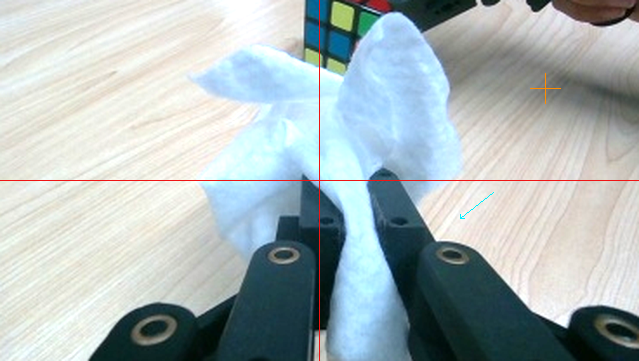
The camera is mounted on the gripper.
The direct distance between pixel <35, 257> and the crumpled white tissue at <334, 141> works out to 6.0 in.
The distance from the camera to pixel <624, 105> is 10.1 in.
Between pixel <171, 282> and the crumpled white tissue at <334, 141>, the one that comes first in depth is the crumpled white tissue at <334, 141>.
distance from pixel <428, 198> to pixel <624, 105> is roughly 6.8 in
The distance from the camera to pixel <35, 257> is 6.5 in.
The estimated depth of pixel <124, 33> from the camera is 11.2 in.
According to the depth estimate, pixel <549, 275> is 6.8 in from the camera.
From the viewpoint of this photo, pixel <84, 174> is 7.7 in away.
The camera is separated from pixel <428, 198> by 7.8 in.
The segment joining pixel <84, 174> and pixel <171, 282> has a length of 3.3 in.
